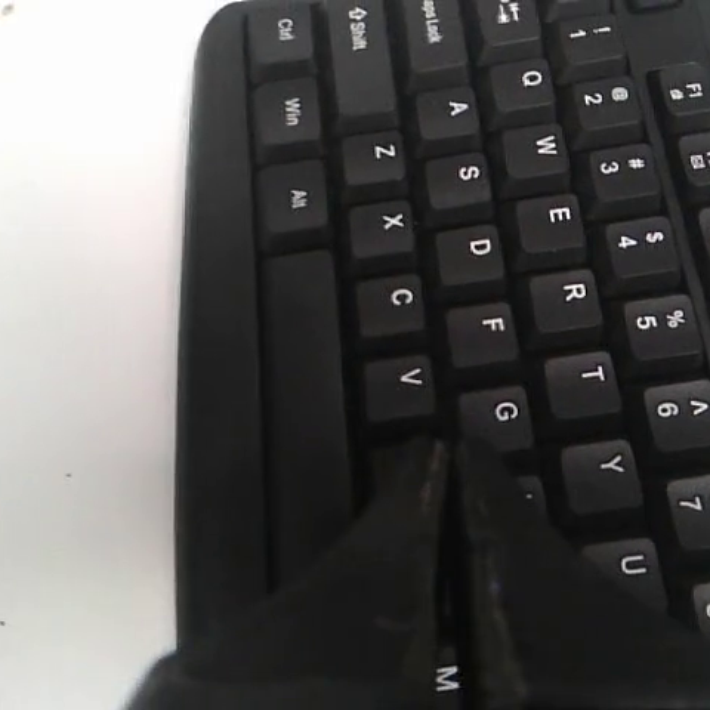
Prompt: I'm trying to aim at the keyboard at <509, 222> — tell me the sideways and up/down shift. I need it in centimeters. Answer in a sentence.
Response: The planar move that aligns the end effector with the keyboard at <509, 222> is 1.5 centimetres to the right and 3.8 centimetres up.

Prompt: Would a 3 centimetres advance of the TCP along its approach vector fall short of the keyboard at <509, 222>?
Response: Yep

